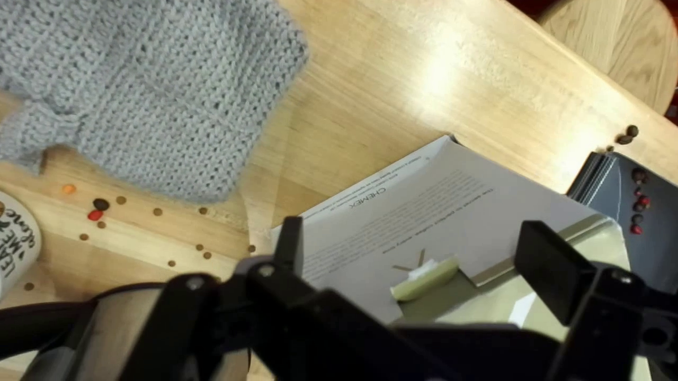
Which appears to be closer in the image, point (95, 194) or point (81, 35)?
point (81, 35)

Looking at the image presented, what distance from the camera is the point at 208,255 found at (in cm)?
30.3

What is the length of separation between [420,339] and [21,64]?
253mm

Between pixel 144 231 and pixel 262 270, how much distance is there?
21.3 centimetres

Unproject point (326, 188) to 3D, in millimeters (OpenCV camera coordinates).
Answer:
(-11, -2, 300)

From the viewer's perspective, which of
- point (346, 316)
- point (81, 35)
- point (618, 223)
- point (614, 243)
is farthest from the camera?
point (618, 223)

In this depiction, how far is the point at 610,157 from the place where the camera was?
33.2 cm

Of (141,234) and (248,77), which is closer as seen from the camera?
(248,77)

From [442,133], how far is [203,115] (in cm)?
17.4

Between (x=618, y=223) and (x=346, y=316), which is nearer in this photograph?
(x=346, y=316)

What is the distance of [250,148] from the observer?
0.812 feet

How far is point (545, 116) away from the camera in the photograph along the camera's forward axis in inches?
12.30

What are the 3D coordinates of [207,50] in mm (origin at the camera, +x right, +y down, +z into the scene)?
(-76, -80, 223)

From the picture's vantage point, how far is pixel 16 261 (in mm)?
241

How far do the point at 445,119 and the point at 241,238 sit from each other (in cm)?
18.2

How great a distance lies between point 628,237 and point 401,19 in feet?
0.976

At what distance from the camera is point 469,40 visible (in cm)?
27.8

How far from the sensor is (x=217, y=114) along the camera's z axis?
0.770 feet

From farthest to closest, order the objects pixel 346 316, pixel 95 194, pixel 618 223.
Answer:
pixel 618 223 > pixel 95 194 > pixel 346 316

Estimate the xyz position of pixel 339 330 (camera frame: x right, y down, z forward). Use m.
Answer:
(0.000, 0.030, 0.084)

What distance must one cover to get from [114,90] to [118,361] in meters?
0.170

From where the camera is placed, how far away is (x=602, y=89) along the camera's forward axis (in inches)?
12.36

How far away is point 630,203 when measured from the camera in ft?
1.150
